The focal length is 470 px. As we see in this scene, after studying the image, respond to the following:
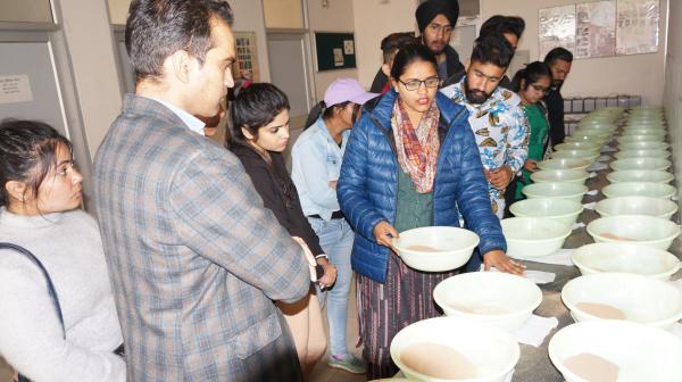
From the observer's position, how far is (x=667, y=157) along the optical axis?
242 cm

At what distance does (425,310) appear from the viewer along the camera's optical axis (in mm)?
1585

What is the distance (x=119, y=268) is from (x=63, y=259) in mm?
202

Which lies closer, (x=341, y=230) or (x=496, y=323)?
(x=496, y=323)

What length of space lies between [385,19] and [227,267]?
5.49 metres

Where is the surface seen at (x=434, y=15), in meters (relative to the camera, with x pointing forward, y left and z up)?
(2.36, -0.47, 0.87)

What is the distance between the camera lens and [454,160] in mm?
1524

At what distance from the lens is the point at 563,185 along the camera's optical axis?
1.84 metres

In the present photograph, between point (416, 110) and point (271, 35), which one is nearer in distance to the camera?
point (416, 110)

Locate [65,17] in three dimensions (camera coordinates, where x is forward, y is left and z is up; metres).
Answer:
(2.66, 1.55, 0.97)

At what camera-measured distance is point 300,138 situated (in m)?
1.98

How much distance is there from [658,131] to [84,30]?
3.48 metres

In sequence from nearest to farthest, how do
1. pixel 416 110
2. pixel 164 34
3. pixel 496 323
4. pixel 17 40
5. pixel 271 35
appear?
pixel 164 34 → pixel 496 323 → pixel 416 110 → pixel 17 40 → pixel 271 35

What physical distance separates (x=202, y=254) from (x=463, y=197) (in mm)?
977

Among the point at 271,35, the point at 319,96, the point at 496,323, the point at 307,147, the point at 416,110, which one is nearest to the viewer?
the point at 496,323

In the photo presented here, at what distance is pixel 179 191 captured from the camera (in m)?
0.75

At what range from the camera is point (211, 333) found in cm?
88

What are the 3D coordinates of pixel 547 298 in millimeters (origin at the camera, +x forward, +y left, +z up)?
(1146, -499, -260)

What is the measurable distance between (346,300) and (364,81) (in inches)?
169

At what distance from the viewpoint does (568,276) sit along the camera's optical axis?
1240mm

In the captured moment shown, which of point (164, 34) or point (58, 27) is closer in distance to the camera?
point (164, 34)

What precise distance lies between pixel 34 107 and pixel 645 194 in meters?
2.93

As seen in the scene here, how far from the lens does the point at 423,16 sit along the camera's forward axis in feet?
7.88
